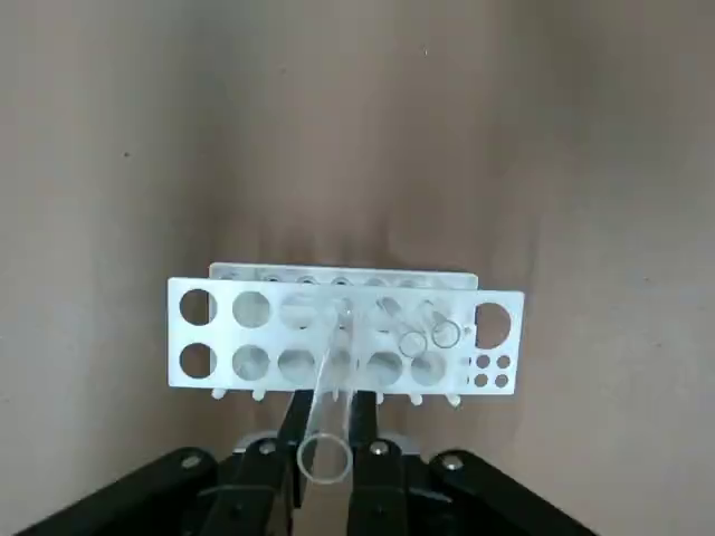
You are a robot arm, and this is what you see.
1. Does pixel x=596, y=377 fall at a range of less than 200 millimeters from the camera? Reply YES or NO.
NO.
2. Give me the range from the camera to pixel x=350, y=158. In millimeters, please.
352 millimeters.
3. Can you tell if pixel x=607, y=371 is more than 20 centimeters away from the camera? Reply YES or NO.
YES.
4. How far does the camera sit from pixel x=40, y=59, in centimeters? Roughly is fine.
33 centimeters.
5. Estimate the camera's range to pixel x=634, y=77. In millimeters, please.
356 millimeters.
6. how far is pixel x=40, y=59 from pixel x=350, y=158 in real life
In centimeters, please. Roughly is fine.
25 centimeters.
